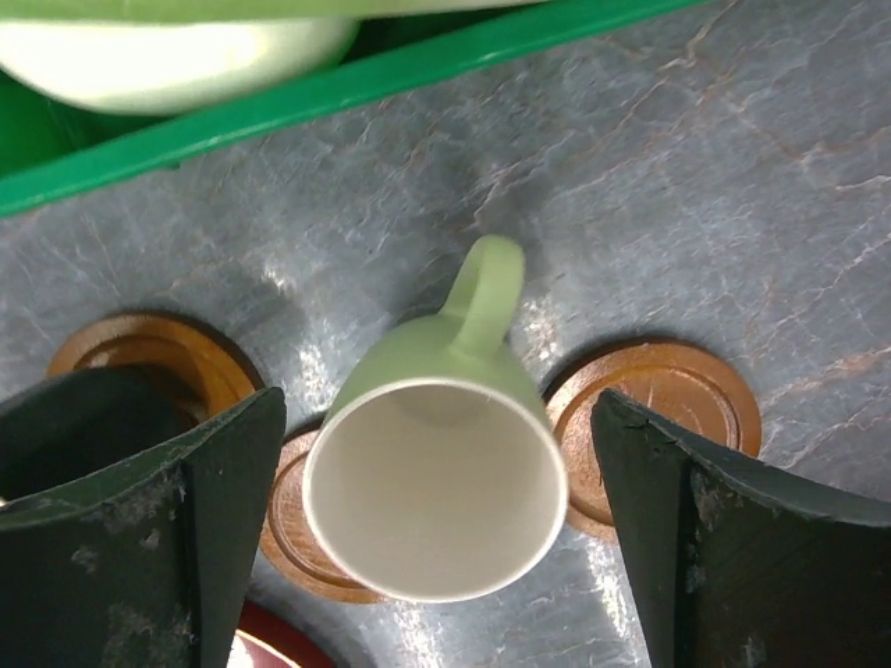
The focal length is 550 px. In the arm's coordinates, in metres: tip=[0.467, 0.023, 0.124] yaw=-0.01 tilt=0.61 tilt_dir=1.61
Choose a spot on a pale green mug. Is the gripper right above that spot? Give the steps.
Pale green mug: at (437, 490)
Going straight down, the gripper lands at: (437, 383)
Error right in the image ≈ -0.001 m
Error up in the image ≈ -0.062 m
Image right, in the arm's axes = (cos(yaw), sin(yaw)) = (cos(-0.01), sin(-0.01)) = (1.000, -0.010)
Image up, in the arm's axes = (-sin(yaw), cos(yaw)) = (0.010, 1.000)
Move = error right × image right + error up × image up = -0.001 × (1.000, -0.010) + (-0.062) × (0.010, 1.000) = (-0.002, -0.062) m
New position = tip + move = (0.467, 0.023) + (-0.002, -0.062) = (0.465, -0.039) m
Distance to move = √((-0.002)² + (-0.062)²) = 0.062 m
Lined up (within 0.02 m)? 0.062 ≥ 0.02, so no
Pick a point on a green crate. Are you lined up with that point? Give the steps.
Green crate: at (50, 142)
Going straight down, the gripper lands at: (437, 383)
Error right in the image ≈ -0.159 m
Error up in the image ≈ 0.074 m
Image right, in the arm's axes = (cos(yaw), sin(yaw)) = (cos(-0.01), sin(-0.01)) = (1.000, -0.010)
Image up, in the arm's axes = (-sin(yaw), cos(yaw)) = (0.010, 1.000)
Move = error right × image right + error up × image up = -0.159 × (1.000, -0.010) + 0.074 × (0.010, 1.000) = (-0.158, 0.076) m
New position = tip + move = (0.467, 0.023) + (-0.158, 0.076) = (0.309, 0.099) m
Distance to move = √((-0.158)² + 0.076²) = 0.175 m
Lined up (within 0.02 m)? 0.175 ≥ 0.02, so no
